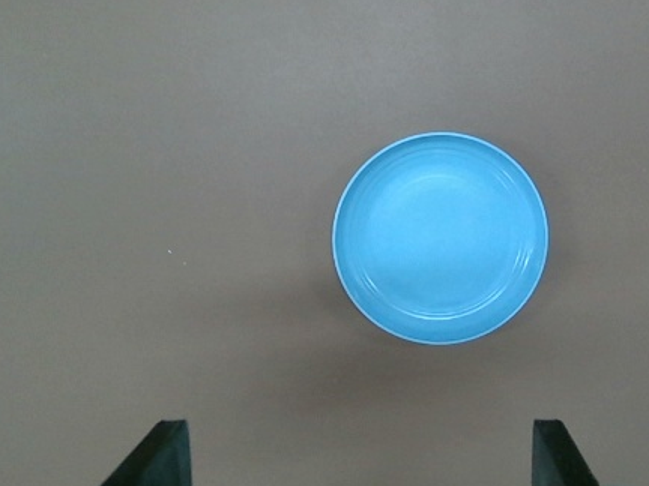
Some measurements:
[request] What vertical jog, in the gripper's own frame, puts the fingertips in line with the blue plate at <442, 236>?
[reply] Up 7 mm
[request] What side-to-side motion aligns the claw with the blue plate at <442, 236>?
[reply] Right 50 mm
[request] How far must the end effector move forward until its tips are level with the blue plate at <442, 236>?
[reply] 390 mm
